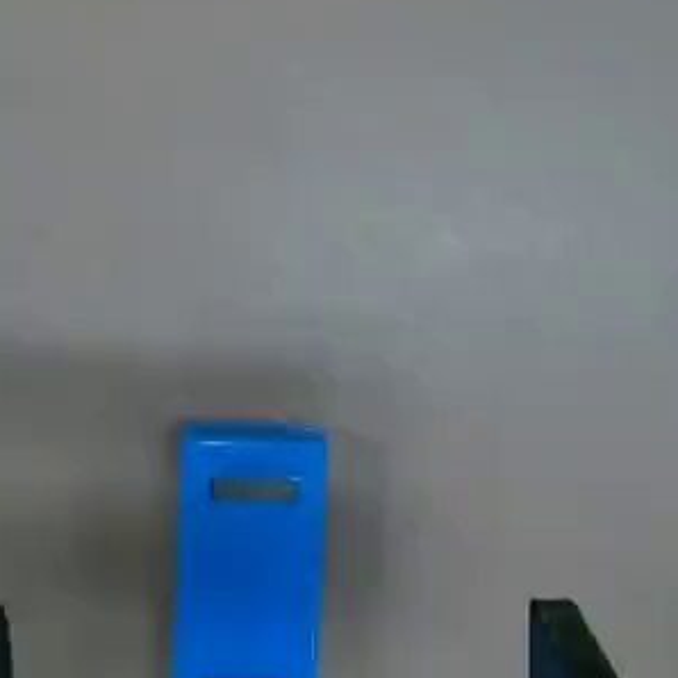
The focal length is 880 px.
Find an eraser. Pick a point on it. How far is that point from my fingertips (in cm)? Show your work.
Where the fingertips would meet: pixel (277, 608), depth ≈ 15.6 cm
Eraser: pixel (249, 574), depth ≈ 31.3 cm
Forward = object depth − fingertip depth = 31.3 − 15.6 = 15.7 cm
Right of the fingertips ≈ -1.9 cm
Down from the fingertips ≈ 4.3 cm
Straight-line distance = √(forward² + right² + down²) = √(15.7² + (-1.9)² + 4.3²) = 16.4 cm
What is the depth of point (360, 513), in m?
0.342
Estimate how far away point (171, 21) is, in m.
0.340
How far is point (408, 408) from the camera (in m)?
0.343
